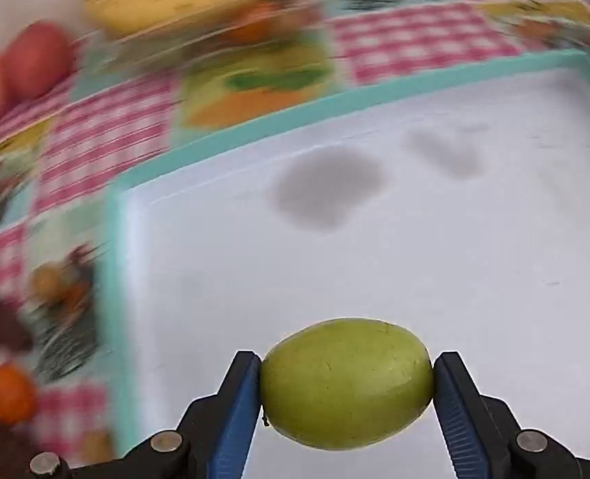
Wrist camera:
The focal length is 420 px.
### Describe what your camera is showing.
A gripper holds a green, oval fruit above a white tray with a teal rim, which sits on a colourful patchwork-patterned tablecloth.

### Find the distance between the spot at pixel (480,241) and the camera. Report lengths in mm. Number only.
187

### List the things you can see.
A green fruit, two gripper fingers, a white tray with a teal rim, a patterned tablecloth, and some blurry fruit-like items around the edges.

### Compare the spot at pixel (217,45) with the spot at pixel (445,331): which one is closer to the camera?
spot at pixel (445,331)

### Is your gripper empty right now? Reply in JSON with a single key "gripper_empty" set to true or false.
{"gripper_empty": false}

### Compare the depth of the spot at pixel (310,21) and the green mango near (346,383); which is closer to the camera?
green mango near (346,383)

